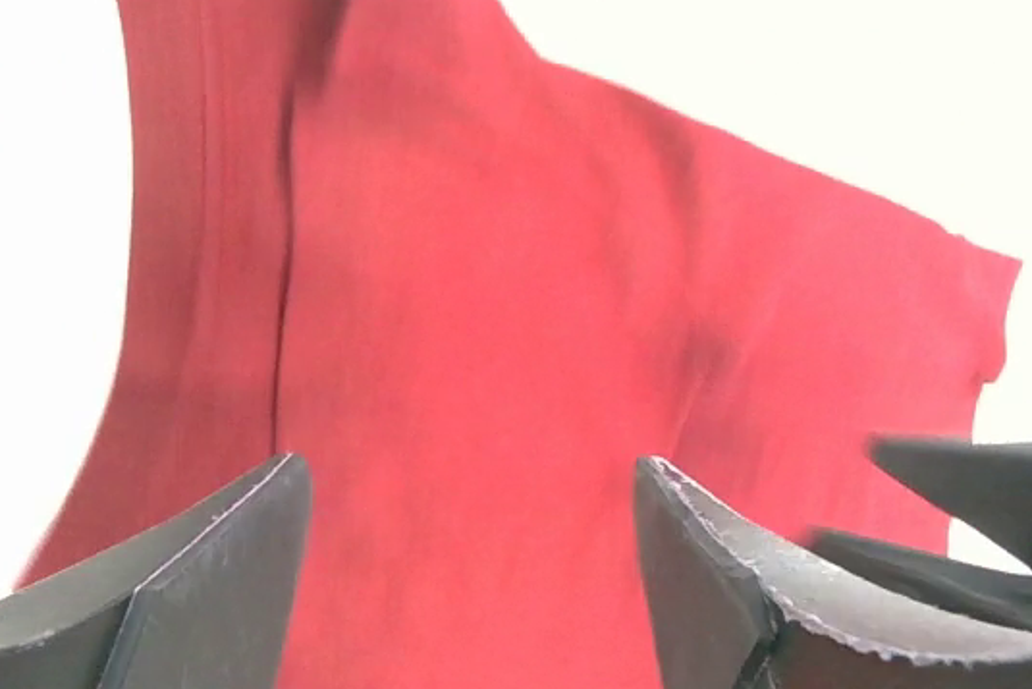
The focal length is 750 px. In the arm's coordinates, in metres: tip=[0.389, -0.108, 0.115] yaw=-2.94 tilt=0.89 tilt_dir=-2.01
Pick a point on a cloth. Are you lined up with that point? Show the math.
Cloth: pixel (440, 265)
Where the gripper would land if lowered straight down: (280, 382)
Offset right in the image ≈ 0.058 m
Offset up in the image ≈ 0.033 m
Image right, in the arm's axes = (cos(yaw), sin(yaw)) = (cos(-2.94), sin(-2.94)) = (-0.980, -0.200)
Image up, in the arm's axes = (-sin(yaw), cos(yaw)) = (0.200, -0.980)
Move = offset right × image right + offset up × image up = 0.058 × (-0.980, -0.200) + 0.033 × (0.200, -0.980) = (-0.050, -0.044) m
Goal = tip + move = (0.389, -0.108) + (-0.050, -0.044) = (0.339, -0.152) m
Length of the move = √((-0.050)² + (-0.044)²) = 0.067 m
Lined up (within 0.02 m)? 0.067 ≥ 0.02, so no
